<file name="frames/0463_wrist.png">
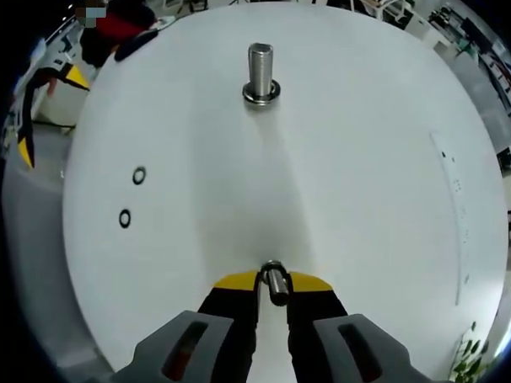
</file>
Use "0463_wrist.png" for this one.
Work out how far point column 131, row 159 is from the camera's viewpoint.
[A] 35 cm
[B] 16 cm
[B] 16 cm
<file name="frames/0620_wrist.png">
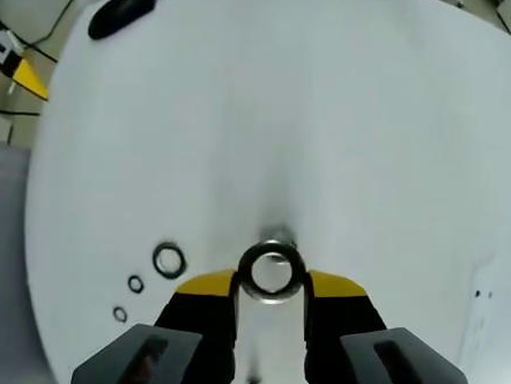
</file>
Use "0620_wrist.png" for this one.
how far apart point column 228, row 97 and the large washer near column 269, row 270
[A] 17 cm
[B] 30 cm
[A] 17 cm
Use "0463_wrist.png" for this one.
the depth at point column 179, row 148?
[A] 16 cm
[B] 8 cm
[A] 16 cm
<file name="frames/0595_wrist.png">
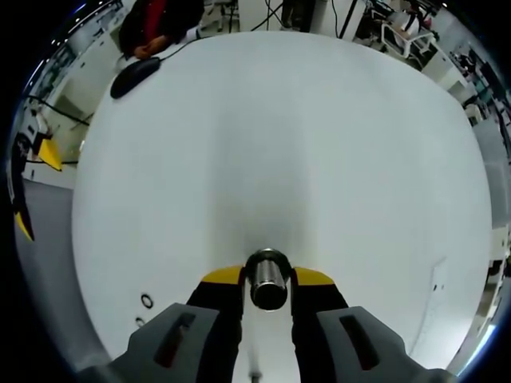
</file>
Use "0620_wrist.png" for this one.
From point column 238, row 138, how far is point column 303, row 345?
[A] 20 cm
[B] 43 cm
[A] 20 cm
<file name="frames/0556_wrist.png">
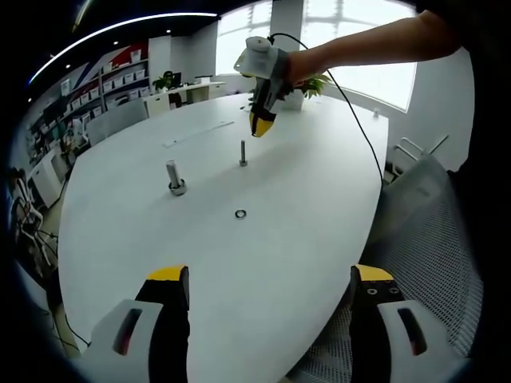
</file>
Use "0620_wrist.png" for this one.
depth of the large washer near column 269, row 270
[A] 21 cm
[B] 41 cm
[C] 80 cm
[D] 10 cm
[A] 21 cm
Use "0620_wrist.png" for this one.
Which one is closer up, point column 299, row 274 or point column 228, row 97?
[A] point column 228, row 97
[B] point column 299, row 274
[B] point column 299, row 274
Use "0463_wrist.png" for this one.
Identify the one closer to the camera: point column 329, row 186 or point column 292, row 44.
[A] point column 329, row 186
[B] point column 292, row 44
[A] point column 329, row 186
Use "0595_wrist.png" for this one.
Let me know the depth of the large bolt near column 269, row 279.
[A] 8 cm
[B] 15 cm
[A] 8 cm
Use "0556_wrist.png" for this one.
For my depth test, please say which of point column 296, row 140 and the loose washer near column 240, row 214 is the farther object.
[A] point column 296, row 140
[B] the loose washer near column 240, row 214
[A] point column 296, row 140
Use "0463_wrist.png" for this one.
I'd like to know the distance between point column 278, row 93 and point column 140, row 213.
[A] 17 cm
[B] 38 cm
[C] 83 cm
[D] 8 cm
[A] 17 cm
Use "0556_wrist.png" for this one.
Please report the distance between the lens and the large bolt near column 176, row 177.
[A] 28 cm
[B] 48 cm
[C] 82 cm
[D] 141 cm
[A] 28 cm
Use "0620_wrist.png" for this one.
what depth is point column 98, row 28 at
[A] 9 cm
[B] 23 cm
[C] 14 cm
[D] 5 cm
[B] 23 cm
